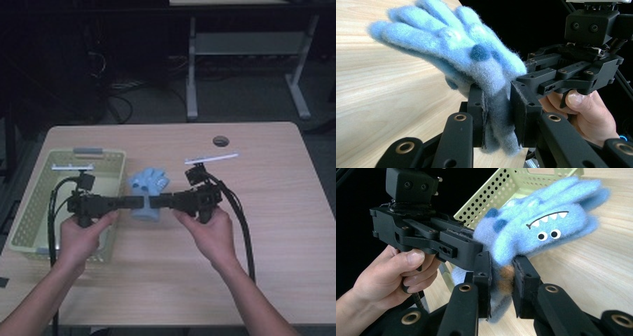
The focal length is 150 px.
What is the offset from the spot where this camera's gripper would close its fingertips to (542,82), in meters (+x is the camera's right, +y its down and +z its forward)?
(0.040, -0.008, 0.016)

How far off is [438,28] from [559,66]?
149mm

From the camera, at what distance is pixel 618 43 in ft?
0.54

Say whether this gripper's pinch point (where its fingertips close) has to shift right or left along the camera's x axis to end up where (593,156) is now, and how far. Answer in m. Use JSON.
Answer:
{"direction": "right", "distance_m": 0.021}

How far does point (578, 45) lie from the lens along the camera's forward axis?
18.1 cm

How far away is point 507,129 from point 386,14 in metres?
0.32

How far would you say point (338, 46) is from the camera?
19.6 cm

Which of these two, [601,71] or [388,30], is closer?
[388,30]

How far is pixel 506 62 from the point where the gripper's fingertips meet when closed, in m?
0.03

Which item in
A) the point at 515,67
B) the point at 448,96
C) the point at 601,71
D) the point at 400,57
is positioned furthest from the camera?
the point at 448,96

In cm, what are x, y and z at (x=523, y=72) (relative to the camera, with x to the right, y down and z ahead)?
(3.0, -0.9, 11.9)

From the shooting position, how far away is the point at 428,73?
0.28m

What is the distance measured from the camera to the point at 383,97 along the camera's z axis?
203 millimetres

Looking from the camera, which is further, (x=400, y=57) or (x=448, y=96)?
(x=448, y=96)

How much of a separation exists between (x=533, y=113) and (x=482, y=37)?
5.7 centimetres

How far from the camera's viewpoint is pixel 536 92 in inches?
5.06

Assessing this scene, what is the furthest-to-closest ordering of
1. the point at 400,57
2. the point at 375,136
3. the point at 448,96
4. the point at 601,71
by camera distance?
the point at 448,96, the point at 400,57, the point at 375,136, the point at 601,71

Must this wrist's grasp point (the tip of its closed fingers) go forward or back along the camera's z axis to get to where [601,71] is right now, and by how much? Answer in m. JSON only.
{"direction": "forward", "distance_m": 0.025}

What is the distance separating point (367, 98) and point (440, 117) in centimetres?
10.4

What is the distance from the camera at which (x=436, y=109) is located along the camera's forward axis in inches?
10.02

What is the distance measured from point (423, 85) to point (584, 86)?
0.23 metres

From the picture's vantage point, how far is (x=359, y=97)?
184 millimetres

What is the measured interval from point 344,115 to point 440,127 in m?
0.12

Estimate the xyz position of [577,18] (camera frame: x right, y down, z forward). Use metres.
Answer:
(0.103, -0.073, 0.166)

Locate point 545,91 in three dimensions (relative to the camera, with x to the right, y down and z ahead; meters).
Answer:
(0.051, 0.006, 0.127)

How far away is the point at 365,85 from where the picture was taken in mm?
195

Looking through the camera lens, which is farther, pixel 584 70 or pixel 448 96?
pixel 448 96
